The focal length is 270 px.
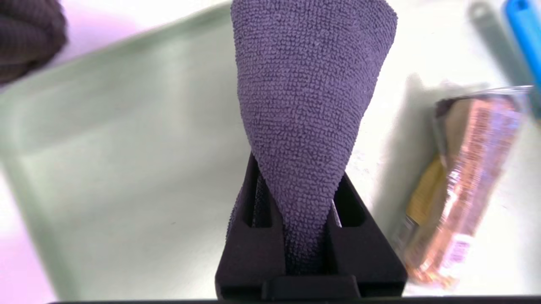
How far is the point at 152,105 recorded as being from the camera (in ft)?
0.581

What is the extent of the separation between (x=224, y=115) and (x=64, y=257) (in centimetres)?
14.7

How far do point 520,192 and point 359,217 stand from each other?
0.166 m

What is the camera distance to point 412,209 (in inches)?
6.45

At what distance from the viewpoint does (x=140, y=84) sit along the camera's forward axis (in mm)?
176

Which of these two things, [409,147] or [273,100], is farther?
[409,147]

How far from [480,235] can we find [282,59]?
0.189m

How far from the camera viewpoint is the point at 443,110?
6.15 inches

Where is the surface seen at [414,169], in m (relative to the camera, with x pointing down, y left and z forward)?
(0.011, -0.095, 0.178)

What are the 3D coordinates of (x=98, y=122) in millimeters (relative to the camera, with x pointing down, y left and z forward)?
(-21, 113, 178)

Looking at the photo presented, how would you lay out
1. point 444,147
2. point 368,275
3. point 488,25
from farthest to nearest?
point 488,25 > point 444,147 > point 368,275

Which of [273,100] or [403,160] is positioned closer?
[273,100]

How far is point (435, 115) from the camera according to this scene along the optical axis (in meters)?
0.160

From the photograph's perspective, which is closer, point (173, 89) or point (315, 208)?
point (315, 208)

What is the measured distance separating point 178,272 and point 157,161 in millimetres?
76

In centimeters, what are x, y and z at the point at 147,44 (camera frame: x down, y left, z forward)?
(-7.1, 7.9, 17.4)

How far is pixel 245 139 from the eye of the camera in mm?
178

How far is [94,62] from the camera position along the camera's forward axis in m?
0.174

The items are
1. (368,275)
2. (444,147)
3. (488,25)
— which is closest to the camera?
(368,275)

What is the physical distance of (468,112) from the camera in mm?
142

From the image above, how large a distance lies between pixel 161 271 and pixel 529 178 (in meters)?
0.253

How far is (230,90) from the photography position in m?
0.176

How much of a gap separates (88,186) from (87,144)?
28 millimetres
